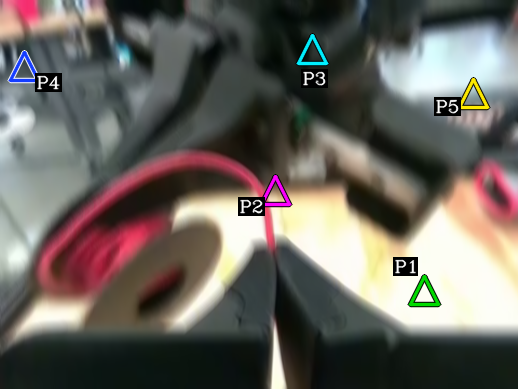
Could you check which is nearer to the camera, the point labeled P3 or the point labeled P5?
The point labeled P3.
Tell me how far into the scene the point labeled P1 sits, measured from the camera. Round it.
About 32 centimeters.
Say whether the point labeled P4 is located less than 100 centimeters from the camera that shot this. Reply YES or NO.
NO.
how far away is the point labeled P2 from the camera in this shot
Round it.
About 50 centimeters.
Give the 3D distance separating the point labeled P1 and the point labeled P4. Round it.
About 317 centimeters.
